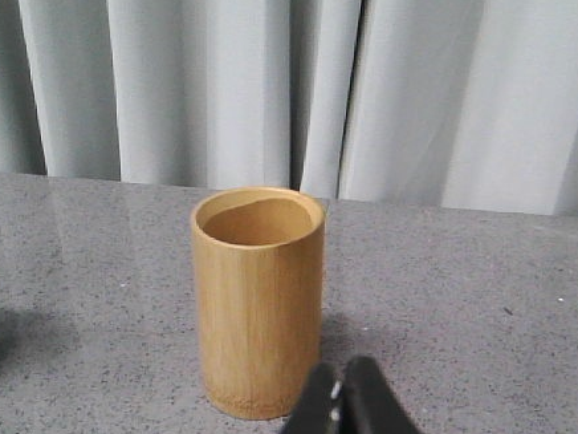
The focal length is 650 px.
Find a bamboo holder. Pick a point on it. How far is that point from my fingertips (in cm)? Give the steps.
Where the fingertips would meet: at (355, 410), depth ≈ 11.7 cm
Bamboo holder: at (256, 234), depth ≈ 43.7 cm
Forward = object depth − fingertip depth = 43.7 − 11.7 = 32.0 cm
Right of the fingertips ≈ -5.8 cm
Down from the fingertips ≈ -3.0 cm
Distance = √(forward² + right² + down²) = √(32.0² + (-5.8)² + (-3.0)²) = 32.7 cm
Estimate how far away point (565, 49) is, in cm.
63.4
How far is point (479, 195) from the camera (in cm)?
73.9
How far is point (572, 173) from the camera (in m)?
0.693
